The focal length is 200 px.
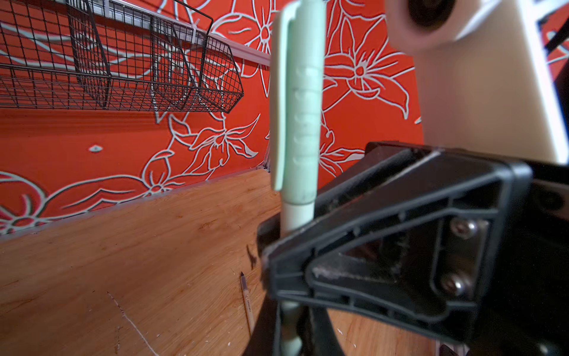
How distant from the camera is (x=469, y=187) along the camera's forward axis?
60 mm

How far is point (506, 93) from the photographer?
7.0cm

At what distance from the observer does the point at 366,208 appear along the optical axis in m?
0.066

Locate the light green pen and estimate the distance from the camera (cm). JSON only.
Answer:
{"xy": [294, 216], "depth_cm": 6.4}

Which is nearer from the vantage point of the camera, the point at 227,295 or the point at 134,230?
the point at 227,295

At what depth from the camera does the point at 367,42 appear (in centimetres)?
61.9

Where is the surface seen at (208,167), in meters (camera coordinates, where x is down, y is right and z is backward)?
(-0.012, -0.276, -0.682)

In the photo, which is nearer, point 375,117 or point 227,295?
point 227,295

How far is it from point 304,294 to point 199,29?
0.527 meters

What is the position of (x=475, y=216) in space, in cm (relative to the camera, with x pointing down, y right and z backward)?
(1.3, 5.8, -6.2)

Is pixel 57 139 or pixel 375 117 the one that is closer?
pixel 57 139

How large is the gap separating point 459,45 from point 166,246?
53.1 centimetres

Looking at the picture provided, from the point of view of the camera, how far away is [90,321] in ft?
0.991

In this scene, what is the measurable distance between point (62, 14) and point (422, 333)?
1.765 feet

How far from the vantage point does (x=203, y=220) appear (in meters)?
0.531

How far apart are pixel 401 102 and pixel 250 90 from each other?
0.473 meters

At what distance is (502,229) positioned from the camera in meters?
0.063

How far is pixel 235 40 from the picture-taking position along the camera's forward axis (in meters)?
0.537
